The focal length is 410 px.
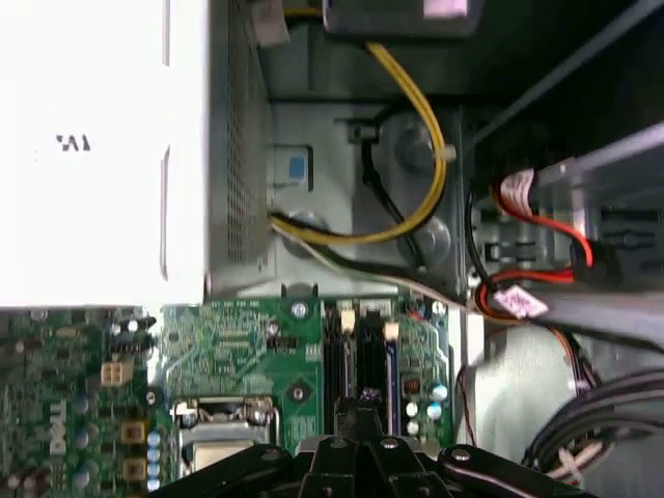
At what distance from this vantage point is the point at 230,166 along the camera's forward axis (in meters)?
0.098

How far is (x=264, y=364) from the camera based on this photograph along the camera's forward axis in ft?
0.701

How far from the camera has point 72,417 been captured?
0.207 m

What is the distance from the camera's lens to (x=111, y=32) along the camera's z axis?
74 mm

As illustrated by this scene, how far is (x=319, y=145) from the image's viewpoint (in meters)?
0.231

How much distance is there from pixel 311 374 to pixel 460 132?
15.6cm

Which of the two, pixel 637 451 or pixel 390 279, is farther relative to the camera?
pixel 637 451

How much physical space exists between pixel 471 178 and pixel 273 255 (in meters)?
0.115

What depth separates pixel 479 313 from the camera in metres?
0.208

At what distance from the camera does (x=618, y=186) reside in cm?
16.6

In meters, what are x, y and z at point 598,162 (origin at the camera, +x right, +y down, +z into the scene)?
(0.086, -0.030, 0.131)

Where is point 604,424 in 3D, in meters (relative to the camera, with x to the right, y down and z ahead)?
(0.108, 0.067, 0.160)

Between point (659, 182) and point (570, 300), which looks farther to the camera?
point (659, 182)

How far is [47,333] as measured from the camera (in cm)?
20.8

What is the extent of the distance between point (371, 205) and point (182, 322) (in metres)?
0.119

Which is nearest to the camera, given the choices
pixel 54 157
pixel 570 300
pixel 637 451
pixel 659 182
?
pixel 54 157

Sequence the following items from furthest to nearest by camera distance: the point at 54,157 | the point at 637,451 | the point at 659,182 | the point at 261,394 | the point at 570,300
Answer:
the point at 637,451
the point at 261,394
the point at 659,182
the point at 570,300
the point at 54,157

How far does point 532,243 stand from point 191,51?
0.687 feet

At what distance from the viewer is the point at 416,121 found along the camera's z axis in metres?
0.234

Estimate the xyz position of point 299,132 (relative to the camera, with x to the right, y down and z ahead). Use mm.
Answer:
(-18, -69, 231)

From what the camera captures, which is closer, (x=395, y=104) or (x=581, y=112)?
(x=581, y=112)

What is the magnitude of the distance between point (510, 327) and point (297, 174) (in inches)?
5.91
